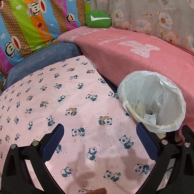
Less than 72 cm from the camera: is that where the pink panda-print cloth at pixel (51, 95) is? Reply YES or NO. YES
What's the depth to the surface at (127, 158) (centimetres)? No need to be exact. 17 cm
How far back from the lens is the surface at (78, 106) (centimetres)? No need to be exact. 27 cm
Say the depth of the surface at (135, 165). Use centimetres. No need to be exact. 15 cm
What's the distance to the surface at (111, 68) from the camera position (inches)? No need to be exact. 21 in
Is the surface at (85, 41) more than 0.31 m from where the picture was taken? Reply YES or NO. YES
